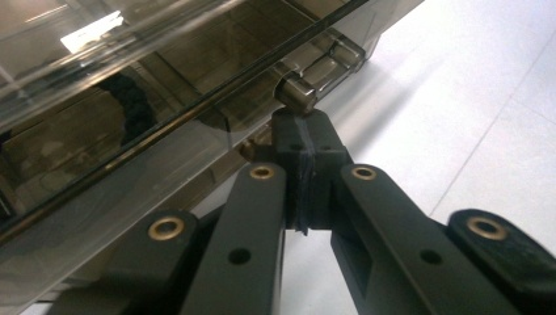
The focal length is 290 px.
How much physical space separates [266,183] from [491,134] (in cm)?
19.4

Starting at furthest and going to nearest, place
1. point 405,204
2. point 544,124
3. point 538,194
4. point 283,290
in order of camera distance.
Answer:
1. point 544,124
2. point 538,194
3. point 283,290
4. point 405,204

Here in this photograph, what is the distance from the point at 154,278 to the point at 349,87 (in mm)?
186

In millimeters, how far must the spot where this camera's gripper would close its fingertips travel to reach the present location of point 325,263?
74

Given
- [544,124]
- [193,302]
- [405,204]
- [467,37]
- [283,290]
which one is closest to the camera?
[193,302]

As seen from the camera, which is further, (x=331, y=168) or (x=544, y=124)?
(x=544, y=124)

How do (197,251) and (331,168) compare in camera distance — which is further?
(331,168)

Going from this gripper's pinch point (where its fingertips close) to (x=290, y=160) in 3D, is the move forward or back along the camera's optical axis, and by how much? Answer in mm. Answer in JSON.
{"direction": "back", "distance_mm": 20}

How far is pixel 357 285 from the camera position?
0.244 ft

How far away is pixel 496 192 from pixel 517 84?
0.105 metres

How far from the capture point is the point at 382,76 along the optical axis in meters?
0.213

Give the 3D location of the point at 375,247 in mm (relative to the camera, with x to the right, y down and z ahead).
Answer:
(21, 19, 61)

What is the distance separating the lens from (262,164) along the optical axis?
85 millimetres

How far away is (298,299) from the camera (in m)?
0.138

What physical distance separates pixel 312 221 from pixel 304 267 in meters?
0.065

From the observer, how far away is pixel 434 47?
0.234m

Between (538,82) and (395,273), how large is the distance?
0.865ft

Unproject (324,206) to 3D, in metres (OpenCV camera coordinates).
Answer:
(0.015, 0.016, 0.091)

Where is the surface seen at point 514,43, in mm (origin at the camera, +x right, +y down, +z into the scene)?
(205, -98, 244)

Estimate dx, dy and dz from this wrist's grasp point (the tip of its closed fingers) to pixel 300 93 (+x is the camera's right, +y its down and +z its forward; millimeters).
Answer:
(4, -20, 1)

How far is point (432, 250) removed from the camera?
0.055 meters

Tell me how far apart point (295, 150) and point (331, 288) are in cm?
8.8

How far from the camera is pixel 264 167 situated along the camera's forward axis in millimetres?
83

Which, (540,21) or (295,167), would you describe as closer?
(295,167)

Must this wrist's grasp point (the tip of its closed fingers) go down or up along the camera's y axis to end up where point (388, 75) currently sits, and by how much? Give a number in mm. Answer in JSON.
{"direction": "up", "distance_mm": 57}

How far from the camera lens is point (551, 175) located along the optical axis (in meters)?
0.184

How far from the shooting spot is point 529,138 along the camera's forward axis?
197 mm
